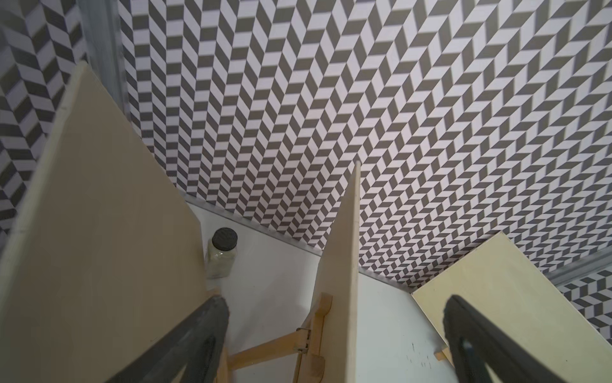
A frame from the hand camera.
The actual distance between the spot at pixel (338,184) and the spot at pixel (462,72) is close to 296 mm.
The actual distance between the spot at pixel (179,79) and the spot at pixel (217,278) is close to 393 mm.
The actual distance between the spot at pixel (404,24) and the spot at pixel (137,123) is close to 549 mm.
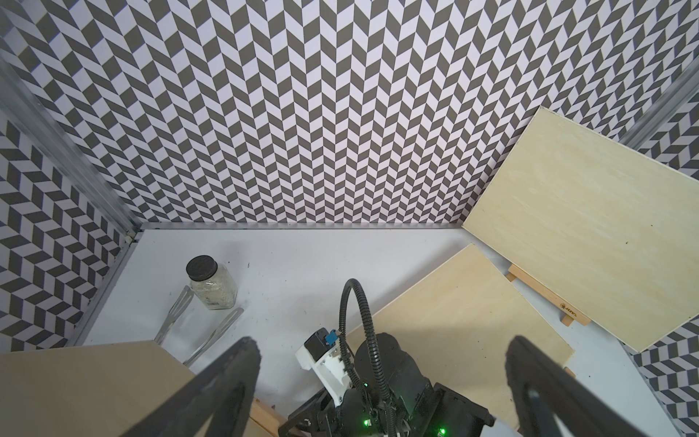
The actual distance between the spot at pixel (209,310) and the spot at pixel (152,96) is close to 383 mm.
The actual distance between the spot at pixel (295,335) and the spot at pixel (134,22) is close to 542 mm.
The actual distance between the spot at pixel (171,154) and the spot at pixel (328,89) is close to 344 mm.
